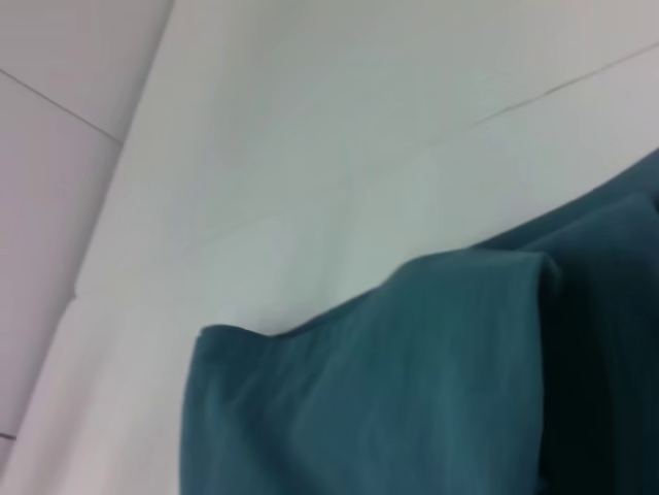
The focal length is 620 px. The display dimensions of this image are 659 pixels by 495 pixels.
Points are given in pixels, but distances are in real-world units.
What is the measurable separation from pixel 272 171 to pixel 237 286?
0.320ft

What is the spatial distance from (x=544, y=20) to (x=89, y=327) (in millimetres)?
504

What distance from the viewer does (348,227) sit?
389 millimetres

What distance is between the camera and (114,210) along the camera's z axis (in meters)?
0.725

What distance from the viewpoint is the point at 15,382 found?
0.669m

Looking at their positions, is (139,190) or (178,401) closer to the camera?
(178,401)

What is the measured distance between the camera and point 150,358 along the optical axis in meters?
0.504

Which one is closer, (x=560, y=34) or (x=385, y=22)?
(x=560, y=34)

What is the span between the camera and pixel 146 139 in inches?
29.73

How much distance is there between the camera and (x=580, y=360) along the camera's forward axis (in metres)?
0.226

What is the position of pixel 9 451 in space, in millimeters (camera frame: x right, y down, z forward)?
(-338, 208, 652)

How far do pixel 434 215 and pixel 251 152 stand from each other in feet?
0.790

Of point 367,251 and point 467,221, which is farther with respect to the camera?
point 367,251

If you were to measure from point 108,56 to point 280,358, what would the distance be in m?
0.644

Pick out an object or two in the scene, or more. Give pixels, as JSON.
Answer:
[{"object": "shirt", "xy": [412, 392]}]

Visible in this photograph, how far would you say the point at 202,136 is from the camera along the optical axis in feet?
2.072

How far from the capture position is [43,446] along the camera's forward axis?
1.933ft

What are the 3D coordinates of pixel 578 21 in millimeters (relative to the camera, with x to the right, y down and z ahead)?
(124, -118, 324)
